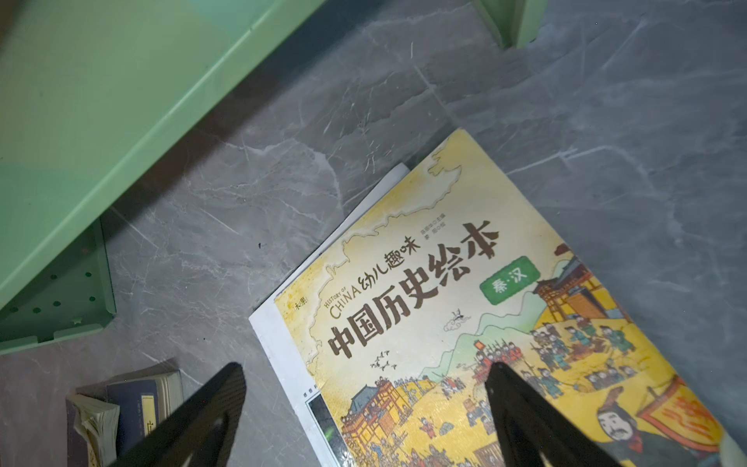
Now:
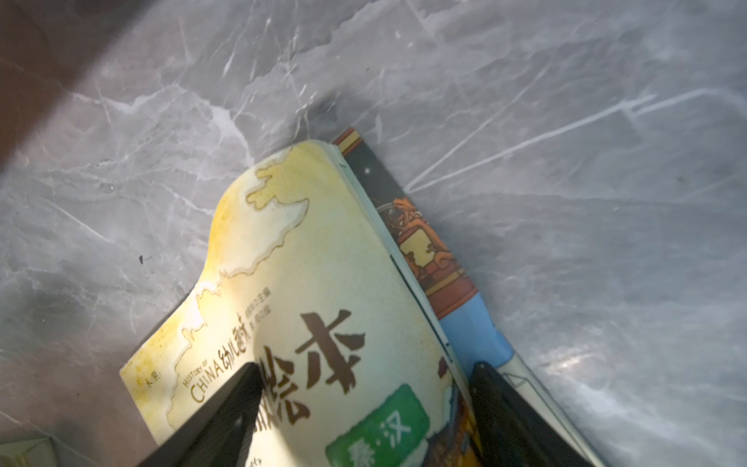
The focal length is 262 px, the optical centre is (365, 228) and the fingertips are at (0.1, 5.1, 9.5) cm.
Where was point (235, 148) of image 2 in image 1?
[328, 176]
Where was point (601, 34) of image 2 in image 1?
[545, 115]
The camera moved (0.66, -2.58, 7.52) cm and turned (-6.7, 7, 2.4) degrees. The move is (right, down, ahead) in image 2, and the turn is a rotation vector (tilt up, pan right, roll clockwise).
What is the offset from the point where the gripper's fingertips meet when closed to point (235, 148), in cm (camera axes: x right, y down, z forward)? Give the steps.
Match in image 1: (328, 176)
Lens distortion: small
Without the rotation = (328, 176) rotated by (6.7, -7, -2.4) degrees = (290, 144)
Shift in x = 290 - 235 = 55 px
Pixels from centre = 290 - 365 = -75 px
Depth = (focal length * move right - pixels from centre * move ahead) / shift = (262 * 0.66 - (-75) * 7.52) / 55 = (172.92 - (-564)) / 55 = 736.92 / 55 = 13.4 cm
Right of the camera: about -6.6 cm
Down from the camera: about -3.8 cm
Offset = (right, down, depth) - fingertips = (-6.6, -3.8, 13.4) - (0.1, 5.1, 9.5) = (-6.7, -8.9, 3.9) cm
Between the fingers? no
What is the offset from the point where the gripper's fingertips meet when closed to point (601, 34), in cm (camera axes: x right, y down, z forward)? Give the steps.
Match in image 1: (545, 115)
Lens distortion: small
Without the rotation = (545, 115) rotated by (6.7, -7, -2.4) degrees = (505, 80)
Shift in x = 505 - 601 = -96 px
Pixels from centre = 505 - 365 = 140 px
Depth = (focal length * move right - pixels from centre * move ahead) / shift = (262 * 0.66 - 140 * 7.52) / (-96) = (172.92 - 1052.8) / (-96) = -879.88 / (-96) = 9.2 cm
Right of the camera: about 8.4 cm
Down from the camera: about -6.3 cm
Offset = (right, down, depth) - fingertips = (8.4, -6.3, 9.2) - (0.1, 5.1, 9.5) = (8.3, -11.4, -0.3) cm
Between the fingers? no
